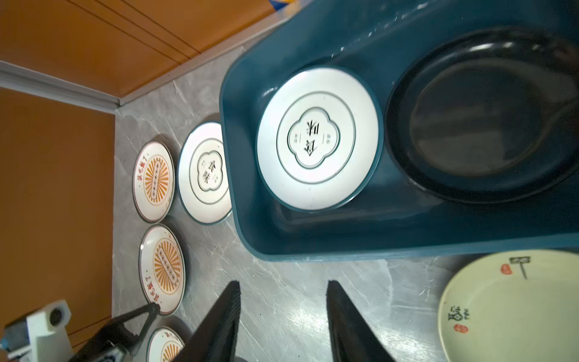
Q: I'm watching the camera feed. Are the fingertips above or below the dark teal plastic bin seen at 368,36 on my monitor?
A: Below.
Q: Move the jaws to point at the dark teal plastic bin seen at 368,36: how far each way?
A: 107 mm to the right / 117 mm up.
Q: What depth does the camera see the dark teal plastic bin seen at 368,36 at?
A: 244 mm.
